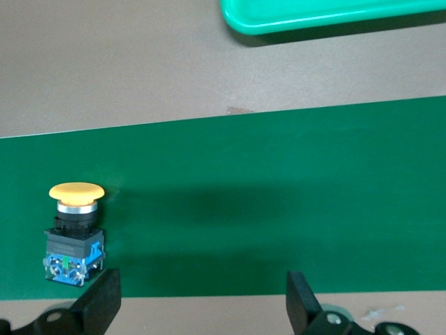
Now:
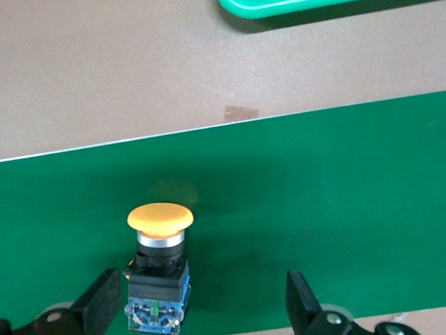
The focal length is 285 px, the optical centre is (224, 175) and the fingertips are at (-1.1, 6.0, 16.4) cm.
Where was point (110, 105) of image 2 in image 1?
[132, 100]
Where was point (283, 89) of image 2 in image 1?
[277, 95]
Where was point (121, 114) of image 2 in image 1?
[140, 108]
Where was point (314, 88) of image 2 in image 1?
[305, 96]
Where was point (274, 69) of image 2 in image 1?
[271, 77]
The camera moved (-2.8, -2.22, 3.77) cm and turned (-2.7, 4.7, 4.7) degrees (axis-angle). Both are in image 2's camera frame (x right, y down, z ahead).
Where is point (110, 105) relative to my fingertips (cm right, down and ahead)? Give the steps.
Same point in image 1: (132, 100)
Lens distortion: small
Without the rotation = (132, 100) rotated by (2.7, -4.7, -4.7) degrees = (97, 92)
Parallax in x = 97 - 110 = -13 px
Pixels from centre = 97 - 224 = -127 px
Depth = (focal length * move right - pixels from centre * move ahead) / parallax = (285 * (-2.8) - (-127) * 3.77) / (-13) = (-798 - (-478.79)) / (-13) = -319.21 / (-13) = 24.6 cm
Right of the camera = (x - centre x) * depth / focal length = (110 - 224) * 24.6 / 285 = -9.8 cm
Down from the camera = (y - centre y) * depth / focal length = (105 - 175) * 24.6 / 285 = -6.0 cm
Offset = (right, down, depth) - fingertips = (-9.8, -6.0, 24.6) - (-1.1, 6.0, 16.4) = (-8.7, -12.0, 8.2) cm
Would the fingertips close on that exact spot? no
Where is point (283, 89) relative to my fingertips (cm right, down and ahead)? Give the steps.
Same point in image 1: (277, 95)
Lens distortion: small
Without the rotation = (277, 95) rotated by (2.7, -4.7, -4.7) degrees = (246, 78)
Parallax in x = 246 - 283 = -37 px
Pixels from centre = 246 - 224 = 22 px
Depth = (focal length * move right - pixels from centre * move ahead) / parallax = (285 * (-2.8) - 22 * 3.77) / (-37) = (-798 - 82.94) / (-37) = -880.94 / (-37) = 23.8 cm
Right of the camera = (x - centre x) * depth / focal length = (283 - 224) * 23.8 / 285 = 4.9 cm
Down from the camera = (y - centre y) * depth / focal length = (89 - 175) * 23.8 / 285 = -7.2 cm
Offset = (right, down, depth) - fingertips = (4.9, -7.2, 23.8) - (-1.1, 6.0, 16.4) = (6.0, -13.2, 7.4) cm
Would the fingertips close on that exact spot? no
